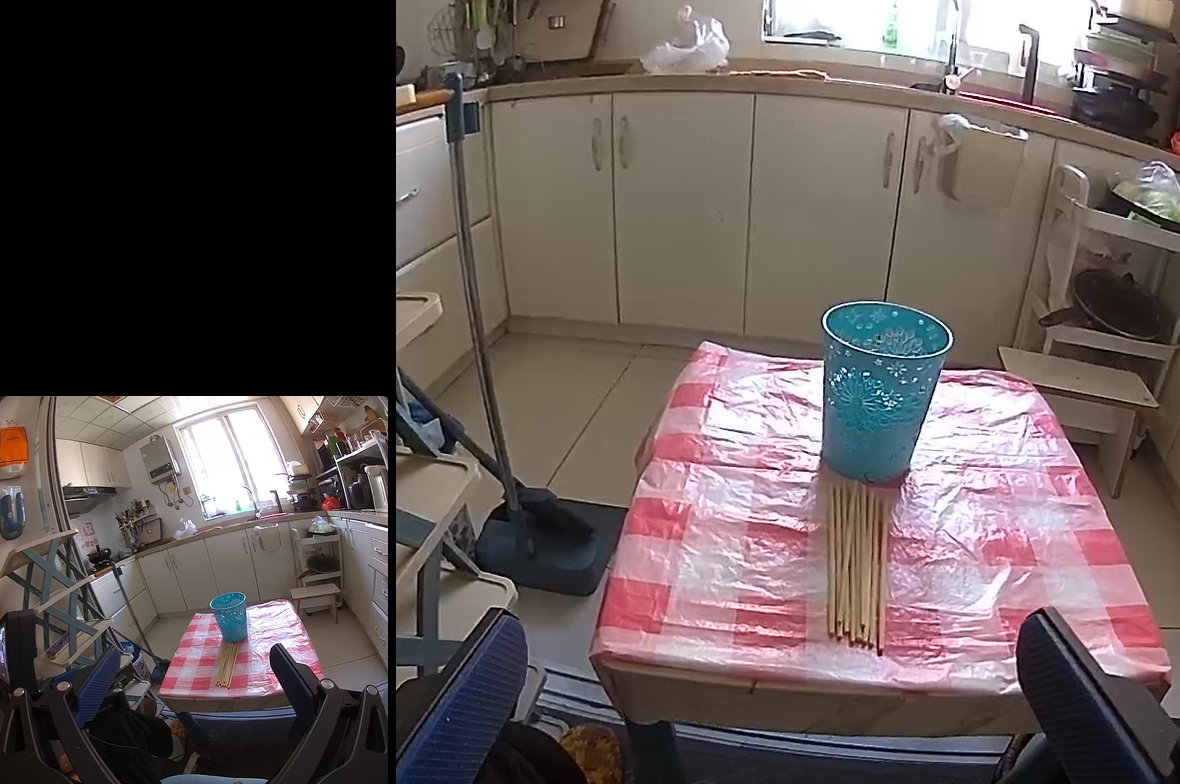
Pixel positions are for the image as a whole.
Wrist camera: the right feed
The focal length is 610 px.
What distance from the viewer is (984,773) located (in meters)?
0.757

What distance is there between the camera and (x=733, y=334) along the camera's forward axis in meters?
1.727

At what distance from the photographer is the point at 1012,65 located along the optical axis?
1730 millimetres

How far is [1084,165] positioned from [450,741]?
5.345ft

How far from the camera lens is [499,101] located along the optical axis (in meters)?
1.404

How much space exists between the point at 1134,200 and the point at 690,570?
126.7 centimetres

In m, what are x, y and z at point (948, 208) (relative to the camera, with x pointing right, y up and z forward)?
(0.403, 0.468, 1.457)

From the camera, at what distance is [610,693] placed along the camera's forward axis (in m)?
0.464

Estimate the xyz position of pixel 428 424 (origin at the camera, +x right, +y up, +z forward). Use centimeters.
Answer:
(-51.8, -3.9, 77.6)

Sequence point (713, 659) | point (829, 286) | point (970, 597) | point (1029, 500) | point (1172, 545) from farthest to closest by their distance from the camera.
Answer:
point (829, 286)
point (1172, 545)
point (1029, 500)
point (970, 597)
point (713, 659)

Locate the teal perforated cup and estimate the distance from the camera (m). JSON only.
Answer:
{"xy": [884, 391], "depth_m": 0.580}

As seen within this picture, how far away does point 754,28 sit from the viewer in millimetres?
1739

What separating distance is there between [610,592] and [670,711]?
114mm

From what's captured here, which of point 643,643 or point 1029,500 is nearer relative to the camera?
point 643,643

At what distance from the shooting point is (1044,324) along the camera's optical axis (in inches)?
51.20

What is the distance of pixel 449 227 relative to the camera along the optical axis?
137.3cm

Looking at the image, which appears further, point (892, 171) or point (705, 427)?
point (892, 171)

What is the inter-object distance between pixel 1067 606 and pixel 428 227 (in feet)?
4.963
